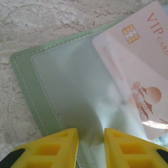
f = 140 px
From the hand's current position, the card holder @ (32, 92) is to the left.
From the end effector fingertips to the credit card @ (156, 66) it is 66 mm.
For the arm to point straight at the card holder @ (32, 92), its up/down shift in the gripper's own frame is 26 mm up.
